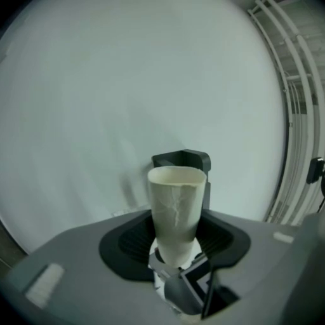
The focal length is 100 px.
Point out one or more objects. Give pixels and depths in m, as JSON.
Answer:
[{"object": "empty cardboard tube", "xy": [176, 196], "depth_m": 0.058}]

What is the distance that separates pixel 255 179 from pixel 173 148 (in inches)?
21.33

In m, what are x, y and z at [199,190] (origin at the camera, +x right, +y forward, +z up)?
(0.024, 0.059, -0.019)

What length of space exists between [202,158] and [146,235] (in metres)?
0.151

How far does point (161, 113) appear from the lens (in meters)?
0.219

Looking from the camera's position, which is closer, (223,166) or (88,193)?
(88,193)

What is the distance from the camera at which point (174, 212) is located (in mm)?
61

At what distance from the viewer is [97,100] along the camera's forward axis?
17.8cm

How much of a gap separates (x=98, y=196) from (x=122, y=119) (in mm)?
200

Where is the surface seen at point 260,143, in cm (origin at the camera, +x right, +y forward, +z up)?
(50.9, 35.2, 10.4)

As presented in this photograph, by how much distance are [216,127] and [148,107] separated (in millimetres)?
212

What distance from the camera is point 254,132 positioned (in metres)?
0.323

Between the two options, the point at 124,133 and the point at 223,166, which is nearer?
the point at 124,133

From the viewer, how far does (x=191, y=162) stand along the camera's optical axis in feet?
0.697

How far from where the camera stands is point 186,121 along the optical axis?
23.6 cm

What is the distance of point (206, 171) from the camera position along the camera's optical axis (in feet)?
0.570

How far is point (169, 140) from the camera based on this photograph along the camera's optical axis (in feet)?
0.777

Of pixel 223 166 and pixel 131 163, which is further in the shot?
pixel 223 166
